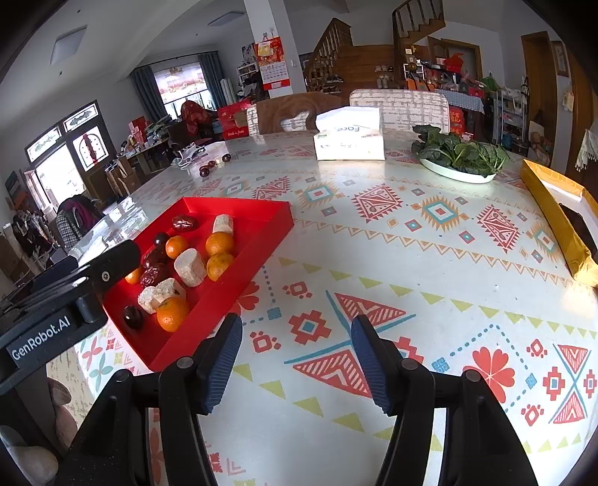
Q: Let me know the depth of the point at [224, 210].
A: roughly 34.0 cm
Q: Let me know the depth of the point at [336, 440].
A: roughly 11.5 cm
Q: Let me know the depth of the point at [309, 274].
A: roughly 23.0 cm
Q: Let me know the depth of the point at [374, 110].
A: roughly 36.7 cm
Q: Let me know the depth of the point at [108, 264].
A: roughly 9.2 cm
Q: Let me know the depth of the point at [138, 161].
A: roughly 342.4 cm
